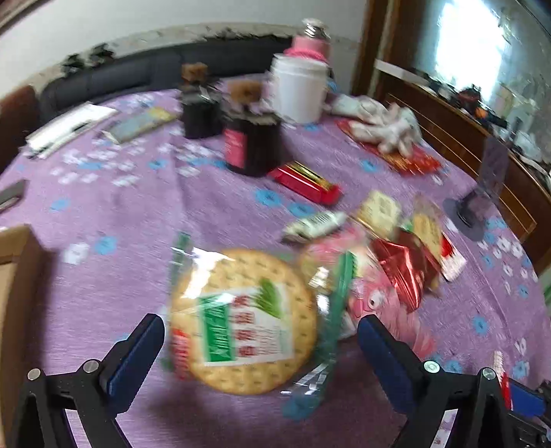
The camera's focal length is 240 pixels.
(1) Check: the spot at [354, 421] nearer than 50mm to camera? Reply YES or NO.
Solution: NO.
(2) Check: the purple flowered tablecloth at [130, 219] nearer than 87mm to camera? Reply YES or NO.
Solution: NO.
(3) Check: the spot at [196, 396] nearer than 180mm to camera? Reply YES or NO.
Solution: YES.
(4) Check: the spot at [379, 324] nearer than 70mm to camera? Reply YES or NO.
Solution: NO.
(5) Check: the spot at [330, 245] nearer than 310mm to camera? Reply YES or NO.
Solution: YES.
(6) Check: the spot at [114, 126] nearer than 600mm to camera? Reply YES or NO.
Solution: YES.
